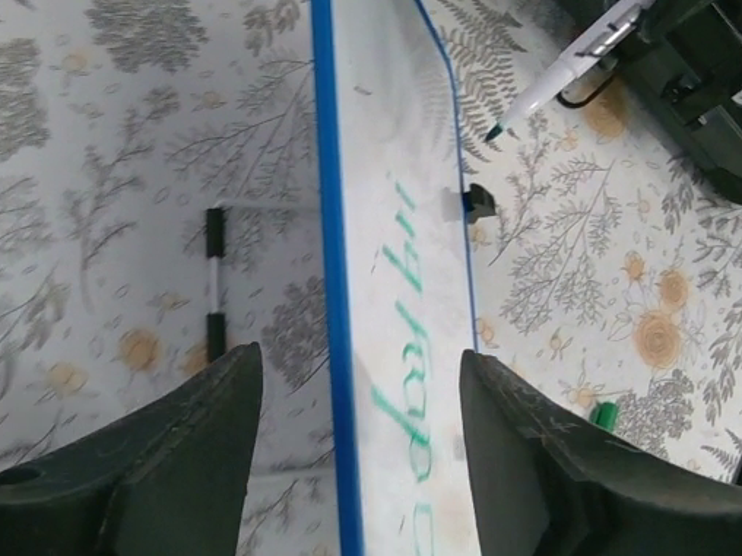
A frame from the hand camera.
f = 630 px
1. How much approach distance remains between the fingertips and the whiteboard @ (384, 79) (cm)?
12.9 centimeters
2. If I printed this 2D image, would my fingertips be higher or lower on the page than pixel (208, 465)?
higher
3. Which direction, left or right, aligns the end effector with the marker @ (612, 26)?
right
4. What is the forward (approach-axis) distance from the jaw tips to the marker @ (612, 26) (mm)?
115 millimeters
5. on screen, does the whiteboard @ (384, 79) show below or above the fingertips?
above
